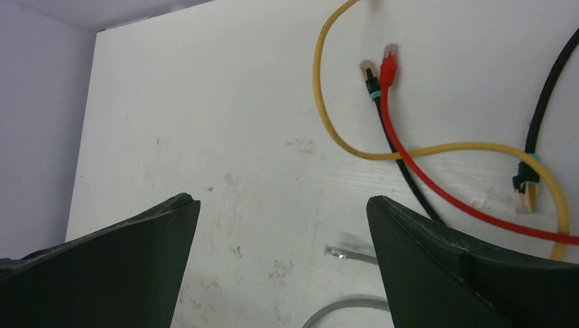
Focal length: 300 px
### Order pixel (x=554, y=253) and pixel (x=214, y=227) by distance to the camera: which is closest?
pixel (x=554, y=253)

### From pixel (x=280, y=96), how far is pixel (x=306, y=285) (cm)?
21.8 centimeters

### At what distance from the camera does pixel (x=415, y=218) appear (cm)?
10.7 centimeters

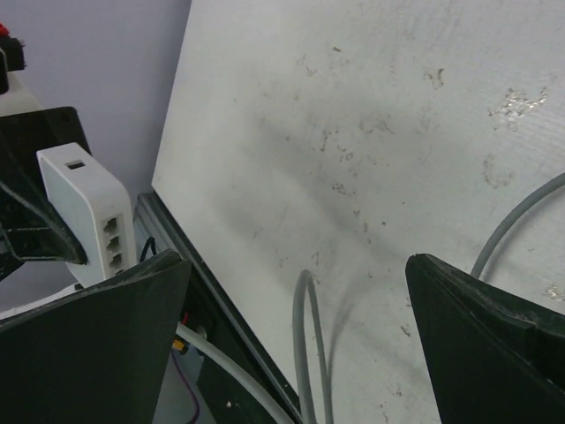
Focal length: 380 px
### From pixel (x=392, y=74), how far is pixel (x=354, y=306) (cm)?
21.4 centimeters

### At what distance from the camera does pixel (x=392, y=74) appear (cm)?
33.1 centimeters

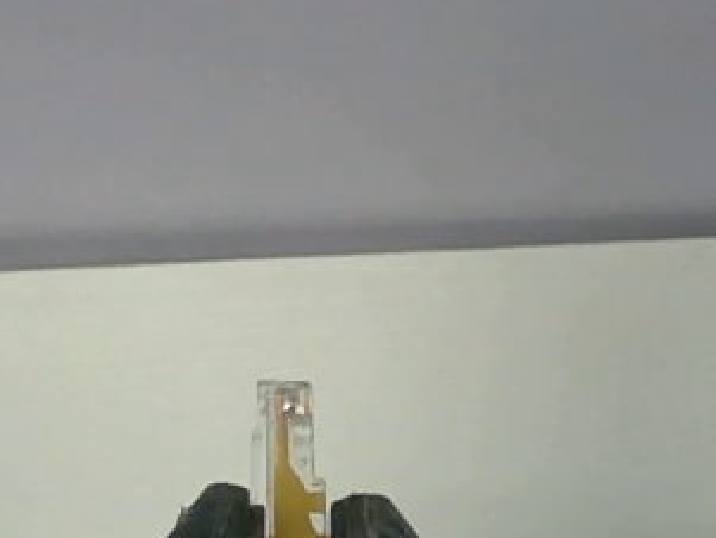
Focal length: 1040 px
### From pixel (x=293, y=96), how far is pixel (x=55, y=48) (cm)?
5.4 centimeters

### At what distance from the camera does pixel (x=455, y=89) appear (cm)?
24.4 centimeters

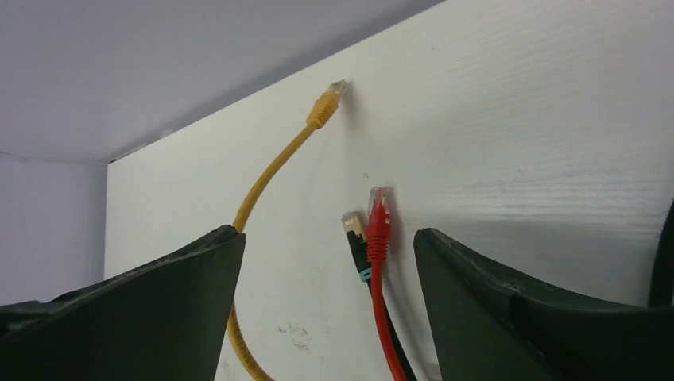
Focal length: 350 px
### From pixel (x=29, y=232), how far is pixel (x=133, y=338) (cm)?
75.9 centimeters

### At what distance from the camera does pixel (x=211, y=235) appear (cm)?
12.5 centimeters

